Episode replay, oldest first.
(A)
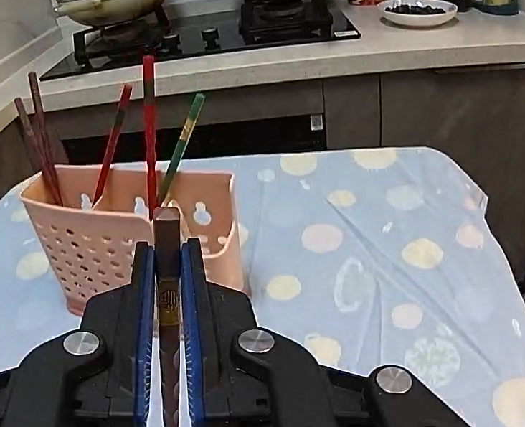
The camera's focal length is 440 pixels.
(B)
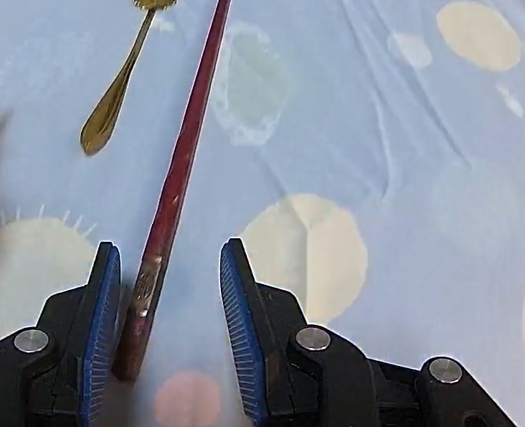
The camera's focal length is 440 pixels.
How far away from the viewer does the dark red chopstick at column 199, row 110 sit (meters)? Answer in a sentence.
Measured from the camera, the dark red chopstick at column 199, row 110 is 0.17 meters away.
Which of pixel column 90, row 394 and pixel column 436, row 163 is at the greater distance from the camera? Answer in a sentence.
Between pixel column 436, row 163 and pixel column 90, row 394, the one that lies farther from the camera is pixel column 436, row 163.
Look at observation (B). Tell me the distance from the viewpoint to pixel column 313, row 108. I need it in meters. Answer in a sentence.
Along the camera's viewing axis, pixel column 313, row 108 is 0.18 meters out.
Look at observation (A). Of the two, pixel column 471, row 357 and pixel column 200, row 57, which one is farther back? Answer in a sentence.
Of pixel column 471, row 357 and pixel column 200, row 57, the one with the larger depth is pixel column 200, row 57.
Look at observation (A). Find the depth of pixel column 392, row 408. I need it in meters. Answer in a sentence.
The camera sees pixel column 392, row 408 at a depth of 0.07 meters.
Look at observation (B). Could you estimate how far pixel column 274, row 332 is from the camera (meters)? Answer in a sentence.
The z-distance from the camera to pixel column 274, row 332 is 0.09 meters.
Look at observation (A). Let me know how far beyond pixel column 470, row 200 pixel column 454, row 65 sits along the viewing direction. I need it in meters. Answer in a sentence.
Subtracting the depth of pixel column 470, row 200 from that of pixel column 454, row 65 gives 0.28 meters.
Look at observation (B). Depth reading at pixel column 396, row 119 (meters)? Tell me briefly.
The depth of pixel column 396, row 119 is 0.18 meters.
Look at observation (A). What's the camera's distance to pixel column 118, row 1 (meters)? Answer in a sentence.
The distance from the camera to pixel column 118, row 1 is 0.93 meters.
